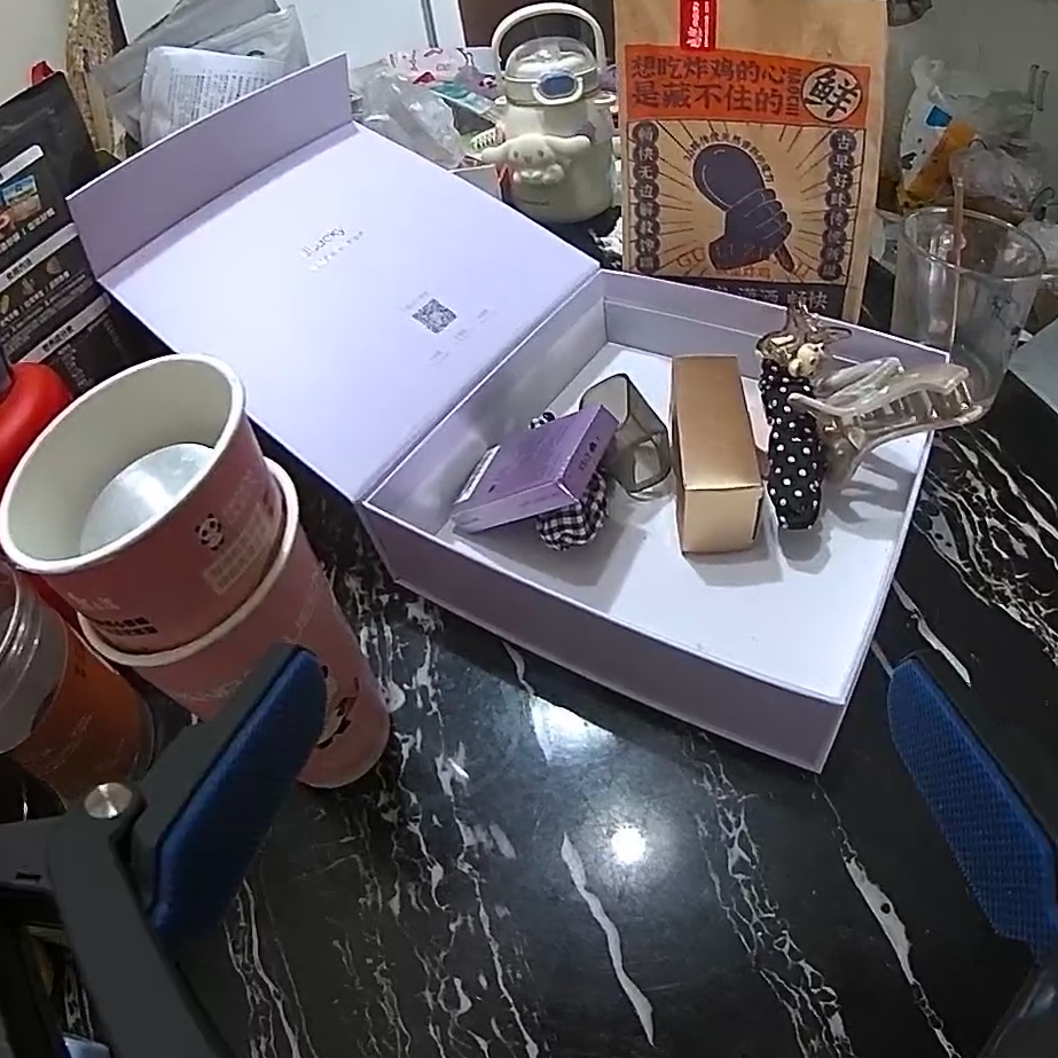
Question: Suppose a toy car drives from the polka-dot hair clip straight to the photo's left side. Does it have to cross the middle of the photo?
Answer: yes

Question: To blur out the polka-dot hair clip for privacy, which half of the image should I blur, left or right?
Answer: right

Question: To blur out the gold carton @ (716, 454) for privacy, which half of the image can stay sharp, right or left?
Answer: left

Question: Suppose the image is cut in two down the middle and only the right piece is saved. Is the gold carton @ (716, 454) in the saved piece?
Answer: yes

